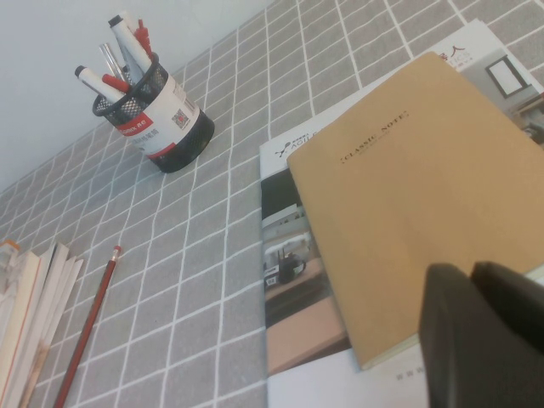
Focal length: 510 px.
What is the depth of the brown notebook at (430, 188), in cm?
29.7
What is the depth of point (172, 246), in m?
0.474
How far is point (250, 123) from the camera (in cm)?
53.5
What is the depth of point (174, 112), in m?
0.525
